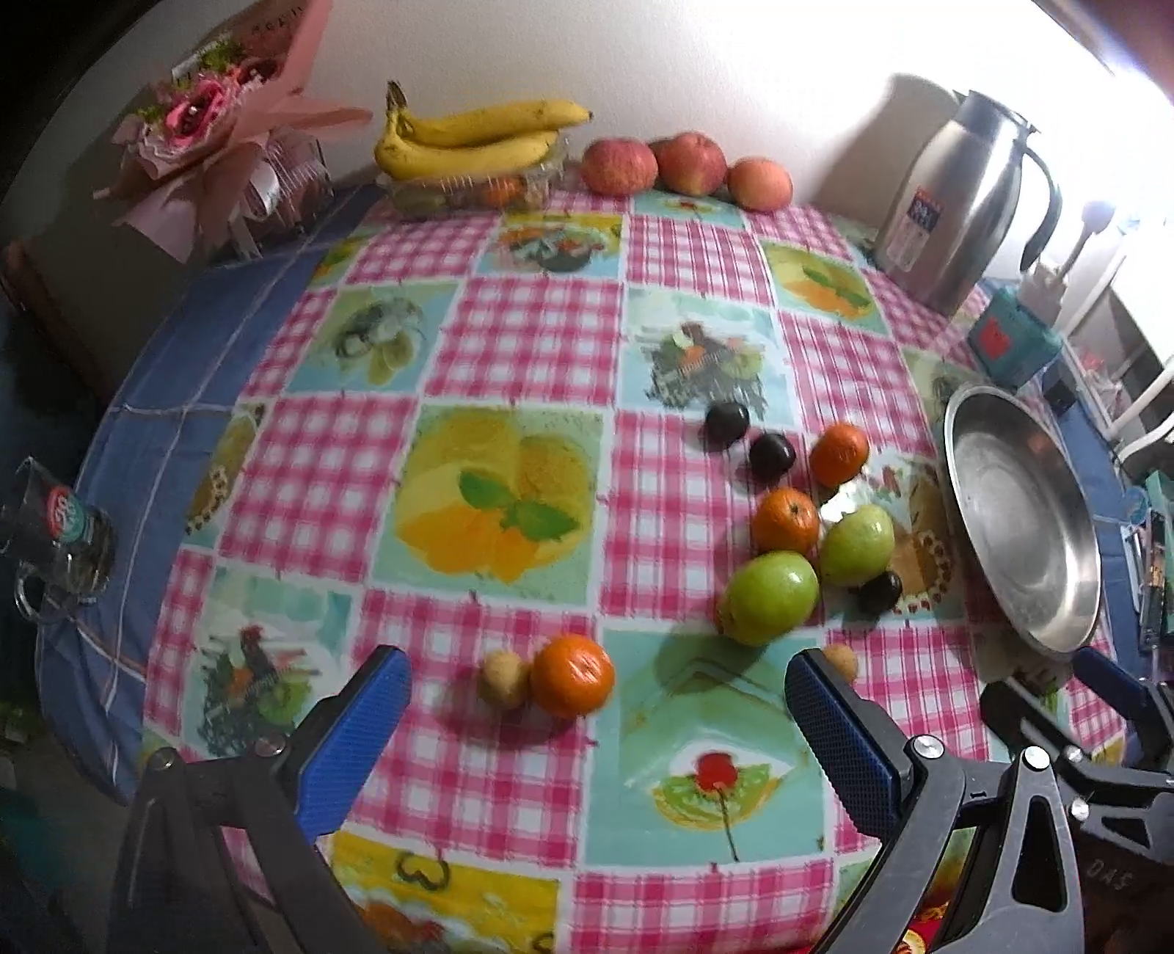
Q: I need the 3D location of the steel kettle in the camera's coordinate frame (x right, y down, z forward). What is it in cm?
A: 34.0, -26.9, 29.1
